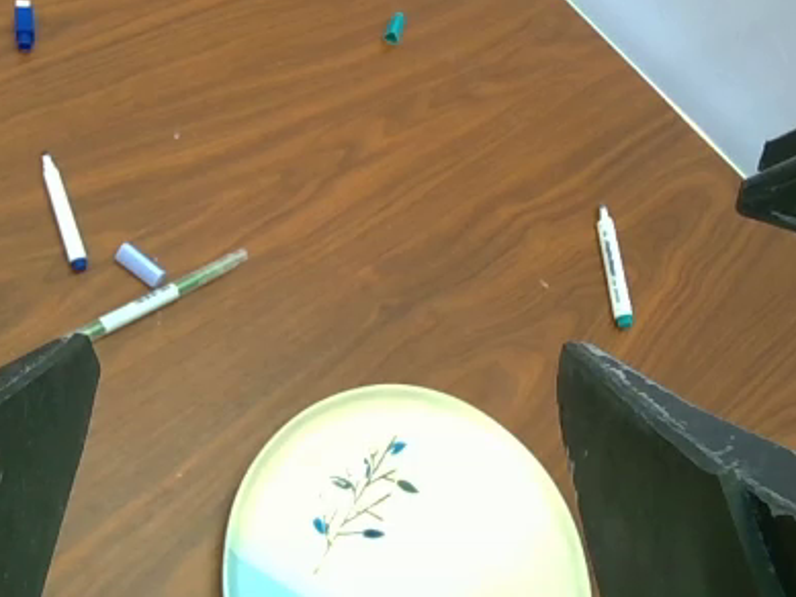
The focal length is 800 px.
Looking at the gripper, you'd find the white pen located at (74,250) off to the left in this shot.
Horizontally, the gripper falls on this side of the purple cap located at (129,256) in the photo: right
